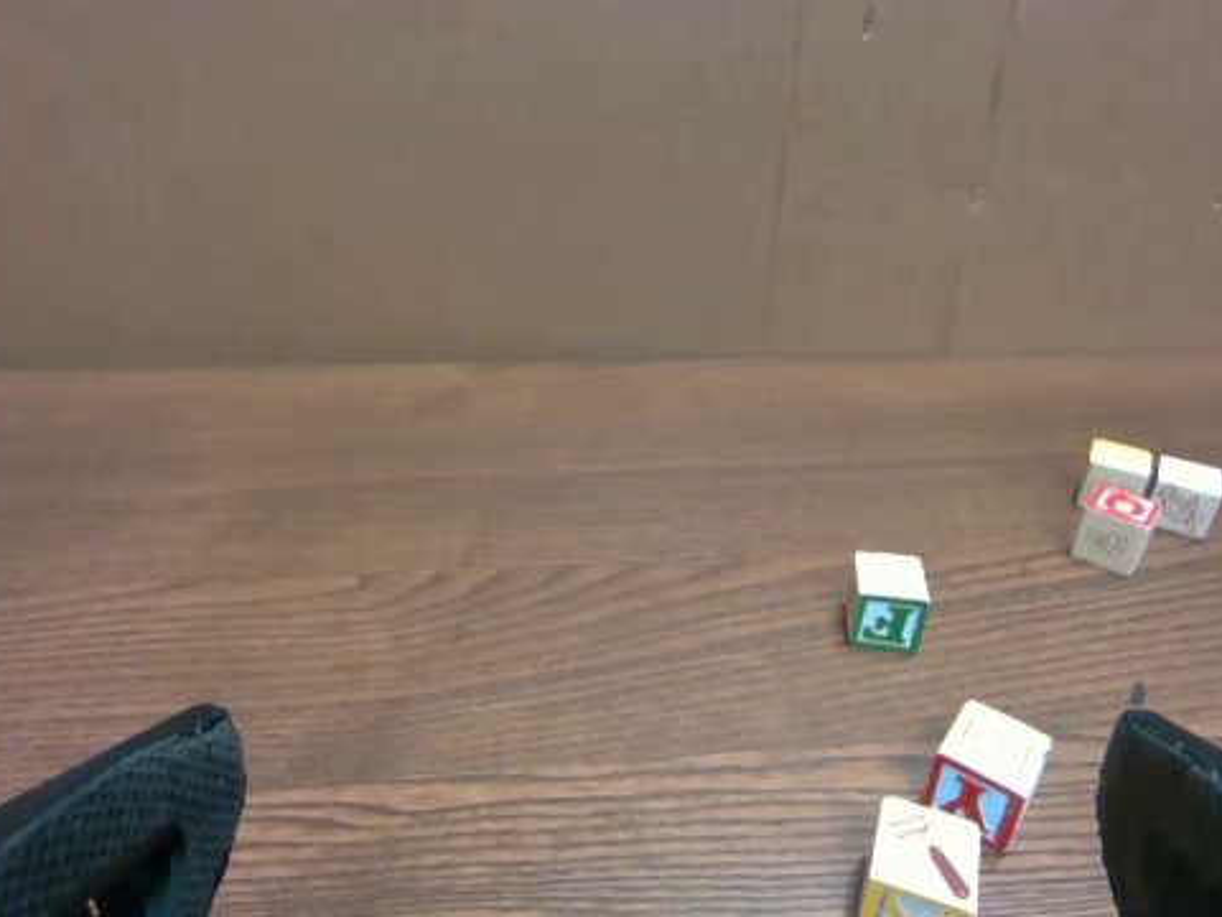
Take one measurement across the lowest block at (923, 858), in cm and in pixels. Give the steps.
Actual size: about 3.2 cm
Endpoints: (869, 856), (978, 861)
Size in pixels = sqrt((978 - 869)^2 + (861 - 856)^2) = 109 px
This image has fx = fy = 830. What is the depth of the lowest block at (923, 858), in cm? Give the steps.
Distance from the camera = focal length * actual size / size in pixels = 830 * 3.2 / 109 = 24.4 cm
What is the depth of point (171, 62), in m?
0.51
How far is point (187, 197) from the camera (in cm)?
55.1
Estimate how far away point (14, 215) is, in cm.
54.6
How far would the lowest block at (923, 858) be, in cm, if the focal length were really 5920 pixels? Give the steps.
Distance from the camera = focal length * actual size / size in pixels = 5920 * 3.2 / 109 = 173.8 cm
